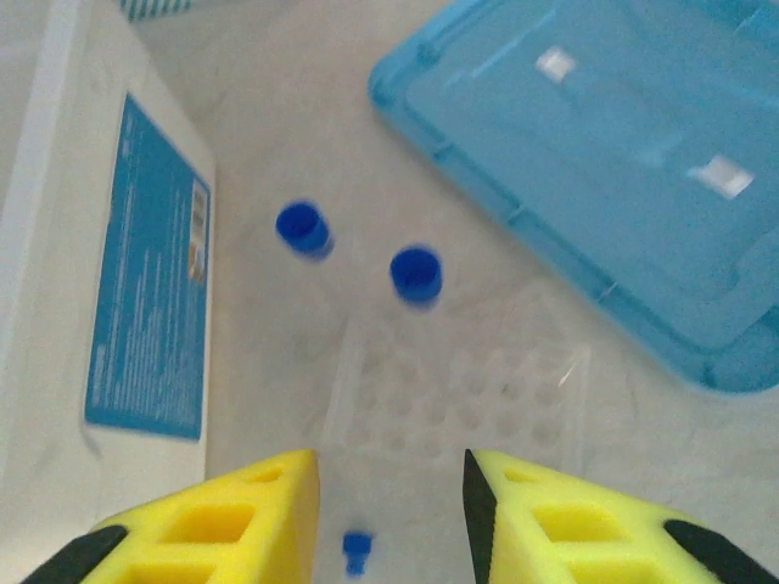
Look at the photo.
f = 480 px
Prompt: Compute the offset of the blue label from the fingertips (where they meet when closed) in the camera frame, x right, y down, z forward, in cm.
Response: (-12.3, 0.2, 15.2)

